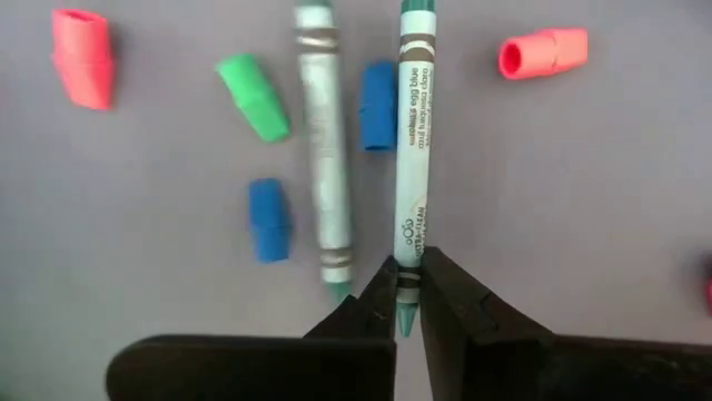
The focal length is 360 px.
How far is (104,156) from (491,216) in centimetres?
11.9

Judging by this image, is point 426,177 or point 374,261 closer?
point 426,177

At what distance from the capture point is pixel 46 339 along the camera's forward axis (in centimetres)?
12.2

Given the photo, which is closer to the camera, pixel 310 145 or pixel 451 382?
pixel 451 382

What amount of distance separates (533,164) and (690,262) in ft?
0.209

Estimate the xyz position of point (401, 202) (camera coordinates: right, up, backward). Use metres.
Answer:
(0.011, 0.000, -0.094)

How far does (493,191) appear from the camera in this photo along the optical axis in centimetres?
11.0

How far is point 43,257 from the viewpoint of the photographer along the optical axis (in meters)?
0.115

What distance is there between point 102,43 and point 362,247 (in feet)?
0.299

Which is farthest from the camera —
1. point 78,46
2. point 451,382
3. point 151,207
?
point 151,207

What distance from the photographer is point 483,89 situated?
103mm

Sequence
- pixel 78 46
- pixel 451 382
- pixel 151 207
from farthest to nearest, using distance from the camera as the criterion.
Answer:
pixel 151 207, pixel 78 46, pixel 451 382

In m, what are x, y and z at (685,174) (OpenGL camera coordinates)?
(0.100, 0.009, -0.109)

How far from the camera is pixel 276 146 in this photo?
0.350ft

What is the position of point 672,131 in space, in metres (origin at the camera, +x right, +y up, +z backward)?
(0.093, 0.021, -0.106)

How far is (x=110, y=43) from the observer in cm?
10.0

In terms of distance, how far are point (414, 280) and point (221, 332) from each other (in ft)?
0.236

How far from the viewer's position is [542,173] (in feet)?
0.356

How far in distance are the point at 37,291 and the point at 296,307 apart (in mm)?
86

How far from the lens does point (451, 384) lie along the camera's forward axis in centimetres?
6.4

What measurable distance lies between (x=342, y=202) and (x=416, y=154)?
28mm

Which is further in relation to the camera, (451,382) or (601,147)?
(601,147)

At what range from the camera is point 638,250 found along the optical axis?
115 millimetres
